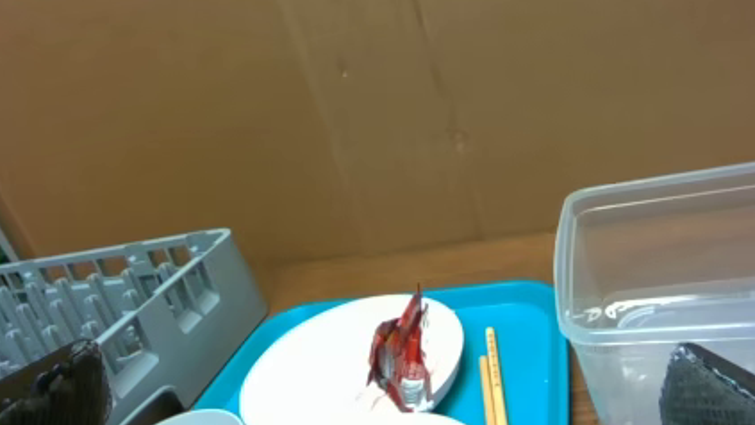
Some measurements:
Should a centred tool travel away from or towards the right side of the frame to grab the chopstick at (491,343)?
Towards.
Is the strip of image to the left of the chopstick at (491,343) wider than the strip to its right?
Yes.
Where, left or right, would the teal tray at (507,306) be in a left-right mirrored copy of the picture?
Left.
